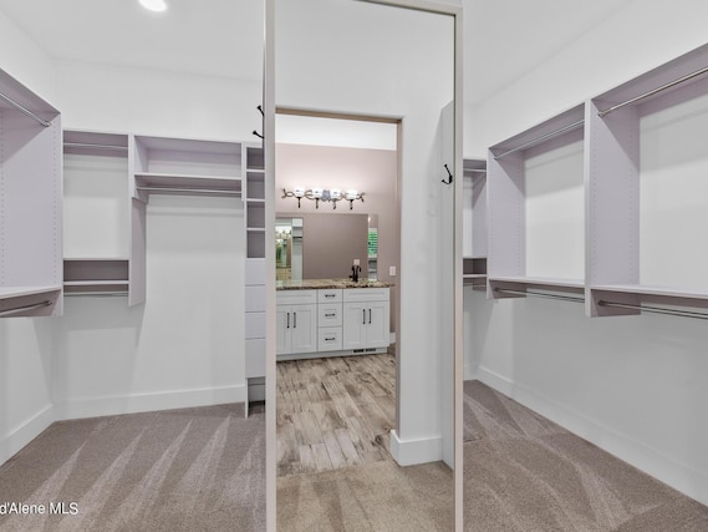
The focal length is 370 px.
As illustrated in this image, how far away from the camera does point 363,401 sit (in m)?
1.73

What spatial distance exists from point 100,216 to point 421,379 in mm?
2571

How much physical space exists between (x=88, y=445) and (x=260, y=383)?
3.67 ft

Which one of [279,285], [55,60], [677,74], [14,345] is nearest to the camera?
[279,285]

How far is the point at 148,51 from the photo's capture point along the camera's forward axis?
8.51 ft

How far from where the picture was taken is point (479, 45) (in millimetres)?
2445

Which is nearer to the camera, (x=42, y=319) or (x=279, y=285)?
(x=279, y=285)

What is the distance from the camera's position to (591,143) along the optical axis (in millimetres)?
1918

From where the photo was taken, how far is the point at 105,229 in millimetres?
2740

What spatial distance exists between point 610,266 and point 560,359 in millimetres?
728

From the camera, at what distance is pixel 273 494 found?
1329 mm

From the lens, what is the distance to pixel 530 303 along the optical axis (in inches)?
97.0

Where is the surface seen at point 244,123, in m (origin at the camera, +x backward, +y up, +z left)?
(-2.97, 1.15, 0.89)

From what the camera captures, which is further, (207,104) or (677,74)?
(207,104)

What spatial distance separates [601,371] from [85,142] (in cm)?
375

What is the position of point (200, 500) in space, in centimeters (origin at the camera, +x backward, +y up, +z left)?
(-183, -117, 76)

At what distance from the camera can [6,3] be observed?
209 centimetres

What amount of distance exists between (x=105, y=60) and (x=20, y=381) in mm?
2286

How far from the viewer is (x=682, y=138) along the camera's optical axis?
1.81 meters

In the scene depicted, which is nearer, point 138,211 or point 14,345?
point 14,345

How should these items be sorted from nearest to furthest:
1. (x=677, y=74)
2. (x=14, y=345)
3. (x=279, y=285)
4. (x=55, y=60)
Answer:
1. (x=279, y=285)
2. (x=677, y=74)
3. (x=14, y=345)
4. (x=55, y=60)

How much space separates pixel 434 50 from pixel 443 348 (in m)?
1.34

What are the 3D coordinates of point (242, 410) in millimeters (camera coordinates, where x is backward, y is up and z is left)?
(-2881, -1134, 881)
